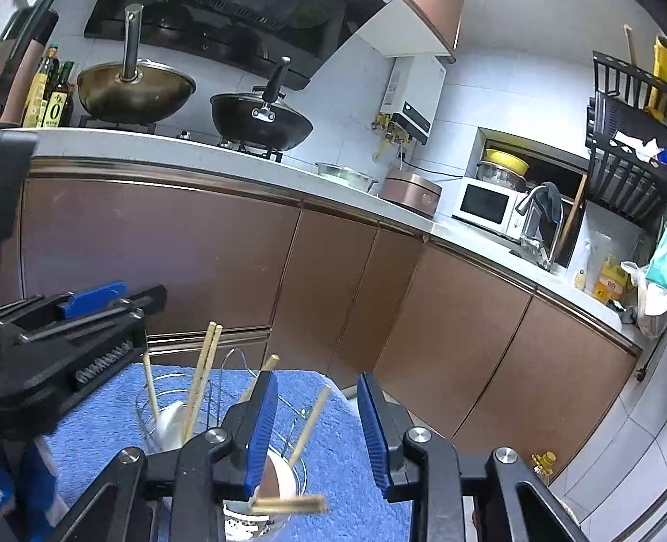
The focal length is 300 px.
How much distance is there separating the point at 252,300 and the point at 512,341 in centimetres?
81.4

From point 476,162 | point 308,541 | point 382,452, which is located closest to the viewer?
point 382,452

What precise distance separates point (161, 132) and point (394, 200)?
3.628 ft

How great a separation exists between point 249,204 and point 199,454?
0.544m

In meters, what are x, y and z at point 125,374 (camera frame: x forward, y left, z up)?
(0.331, 0.303, -0.143)

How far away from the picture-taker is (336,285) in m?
0.834

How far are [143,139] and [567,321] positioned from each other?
1.135m

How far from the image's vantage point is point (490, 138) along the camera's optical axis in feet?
4.822

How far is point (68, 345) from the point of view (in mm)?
74

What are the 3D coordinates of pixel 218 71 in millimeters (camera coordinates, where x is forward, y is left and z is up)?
(844, 402, 755)

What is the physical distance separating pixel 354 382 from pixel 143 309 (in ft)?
3.678

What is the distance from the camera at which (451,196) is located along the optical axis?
61.07 inches

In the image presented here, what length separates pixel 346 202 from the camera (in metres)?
0.722

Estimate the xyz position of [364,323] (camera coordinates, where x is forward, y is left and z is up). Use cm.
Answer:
(101.6, -10.9, -18.3)

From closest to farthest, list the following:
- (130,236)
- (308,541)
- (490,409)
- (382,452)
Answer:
1. (382,452)
2. (308,541)
3. (130,236)
4. (490,409)

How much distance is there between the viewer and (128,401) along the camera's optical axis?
29.1 cm

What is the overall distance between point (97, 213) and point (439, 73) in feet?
5.955

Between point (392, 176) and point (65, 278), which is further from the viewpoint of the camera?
point (392, 176)

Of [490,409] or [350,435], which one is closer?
[350,435]

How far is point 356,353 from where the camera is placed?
3.492 ft

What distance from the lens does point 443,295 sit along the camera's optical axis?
1.024 metres

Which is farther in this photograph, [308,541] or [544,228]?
[544,228]

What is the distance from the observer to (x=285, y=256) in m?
0.670
